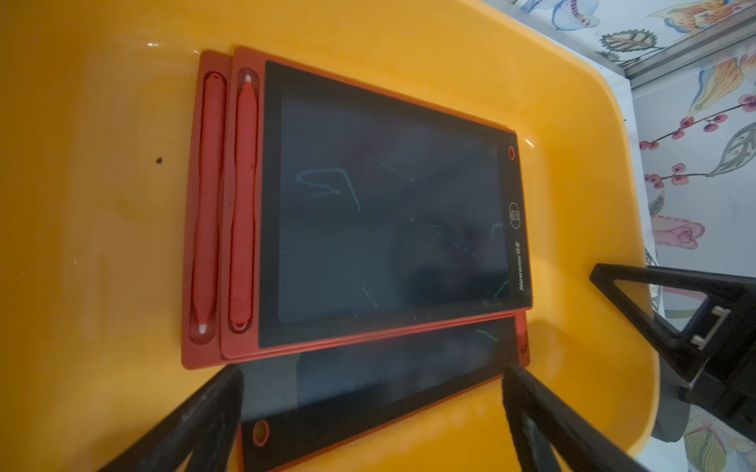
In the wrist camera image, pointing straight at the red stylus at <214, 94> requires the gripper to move up.
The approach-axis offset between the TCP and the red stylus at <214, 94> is 3.2 inches.
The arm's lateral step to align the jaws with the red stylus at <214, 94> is 3.1 inches left.
